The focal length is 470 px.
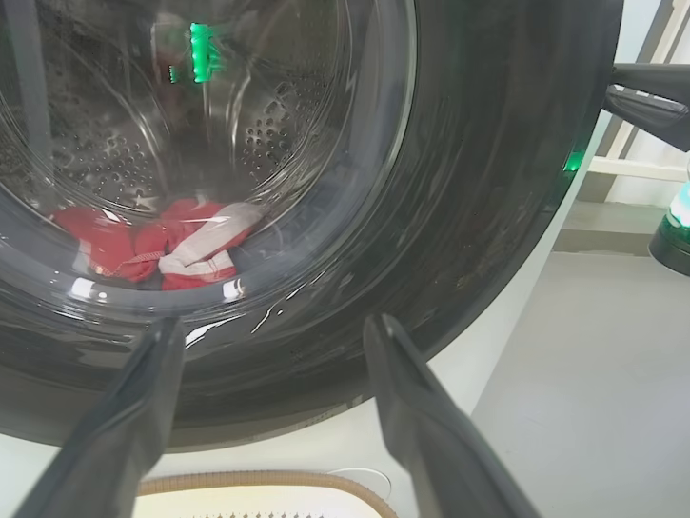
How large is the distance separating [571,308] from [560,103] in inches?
40.76

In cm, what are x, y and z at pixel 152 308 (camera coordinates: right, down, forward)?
(-14.5, 3.8, 33.3)

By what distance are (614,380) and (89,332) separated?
3.201ft

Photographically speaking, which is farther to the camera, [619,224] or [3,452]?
[619,224]

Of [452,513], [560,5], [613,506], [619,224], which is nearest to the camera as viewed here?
[452,513]

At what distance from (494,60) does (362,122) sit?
8.9 centimetres

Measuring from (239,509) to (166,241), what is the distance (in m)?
0.27

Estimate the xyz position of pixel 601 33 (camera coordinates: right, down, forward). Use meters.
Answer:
(0.128, -0.113, 0.257)

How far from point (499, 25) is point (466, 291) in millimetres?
156

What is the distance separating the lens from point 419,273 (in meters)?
0.32

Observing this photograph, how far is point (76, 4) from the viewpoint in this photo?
0.28 m

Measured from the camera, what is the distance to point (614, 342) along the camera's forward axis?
109.1cm

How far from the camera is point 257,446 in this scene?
16.37 inches

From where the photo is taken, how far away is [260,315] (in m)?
0.33

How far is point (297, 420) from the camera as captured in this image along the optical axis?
13.49 inches

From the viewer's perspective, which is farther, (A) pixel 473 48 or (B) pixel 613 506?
(B) pixel 613 506

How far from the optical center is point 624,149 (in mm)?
1583

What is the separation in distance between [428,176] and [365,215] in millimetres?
55

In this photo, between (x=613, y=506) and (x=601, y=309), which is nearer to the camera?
(x=613, y=506)

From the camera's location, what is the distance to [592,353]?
3.387 feet

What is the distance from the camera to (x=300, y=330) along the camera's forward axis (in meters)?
0.33

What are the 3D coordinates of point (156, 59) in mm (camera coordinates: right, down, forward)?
(-130, -138, 312)

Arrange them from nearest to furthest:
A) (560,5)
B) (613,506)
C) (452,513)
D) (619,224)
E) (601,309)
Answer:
(452,513) < (560,5) < (613,506) < (601,309) < (619,224)
